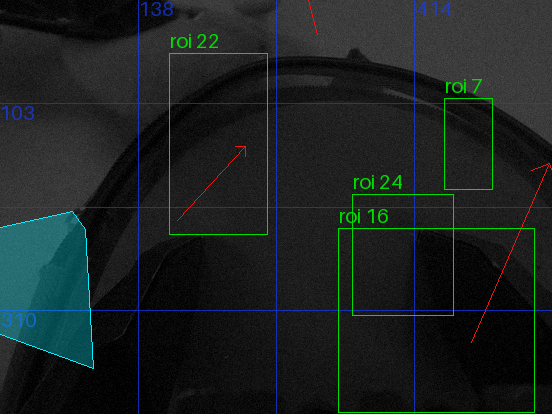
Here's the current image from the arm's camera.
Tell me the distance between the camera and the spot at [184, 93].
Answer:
Roughly 13.1 cm
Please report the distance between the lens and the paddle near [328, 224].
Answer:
Roughly 10.8 cm
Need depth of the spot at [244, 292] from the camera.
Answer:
Roughly 9.8 cm
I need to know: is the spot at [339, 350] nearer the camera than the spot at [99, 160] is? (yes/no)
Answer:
Yes
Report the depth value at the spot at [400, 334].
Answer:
Roughly 9.3 cm
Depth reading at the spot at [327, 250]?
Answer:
Roughly 10.5 cm
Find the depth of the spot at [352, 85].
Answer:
Roughly 13.7 cm
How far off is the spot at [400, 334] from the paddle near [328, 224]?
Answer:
Roughly 3.7 cm
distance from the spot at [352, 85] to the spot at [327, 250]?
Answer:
Roughly 7.2 cm
